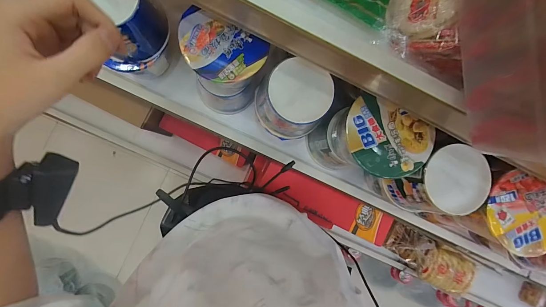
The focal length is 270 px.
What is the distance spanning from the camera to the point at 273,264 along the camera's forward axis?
33.7 cm

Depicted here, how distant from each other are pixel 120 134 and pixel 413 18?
0.95 metres

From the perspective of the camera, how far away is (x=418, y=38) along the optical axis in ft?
1.04

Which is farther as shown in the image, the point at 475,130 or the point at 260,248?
the point at 260,248

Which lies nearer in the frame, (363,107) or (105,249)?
(363,107)

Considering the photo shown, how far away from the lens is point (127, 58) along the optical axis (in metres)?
0.47

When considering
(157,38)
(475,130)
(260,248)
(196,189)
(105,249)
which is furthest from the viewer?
(105,249)

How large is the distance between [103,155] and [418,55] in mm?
1551

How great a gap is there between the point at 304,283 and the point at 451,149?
317 mm

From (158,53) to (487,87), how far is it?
50.0 cm

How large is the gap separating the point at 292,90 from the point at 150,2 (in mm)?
271

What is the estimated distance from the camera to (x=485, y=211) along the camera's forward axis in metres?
0.45

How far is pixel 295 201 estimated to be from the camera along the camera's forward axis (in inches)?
26.00

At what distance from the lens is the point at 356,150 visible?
0.43m

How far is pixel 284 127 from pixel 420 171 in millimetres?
243

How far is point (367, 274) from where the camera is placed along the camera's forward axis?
1.29 metres

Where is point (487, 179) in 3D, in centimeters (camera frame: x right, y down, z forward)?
(35.0, 4.2, 44.6)

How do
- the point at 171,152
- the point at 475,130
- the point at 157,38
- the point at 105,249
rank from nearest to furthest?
1. the point at 475,130
2. the point at 157,38
3. the point at 171,152
4. the point at 105,249

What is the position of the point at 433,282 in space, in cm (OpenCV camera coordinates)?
(56.7, 45.7, 96.8)

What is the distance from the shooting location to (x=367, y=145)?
0.43 meters

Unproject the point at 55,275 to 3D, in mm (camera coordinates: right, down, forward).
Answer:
(-934, 524, 1174)

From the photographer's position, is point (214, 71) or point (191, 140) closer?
point (214, 71)

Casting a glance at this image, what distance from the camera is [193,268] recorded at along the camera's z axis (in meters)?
0.29
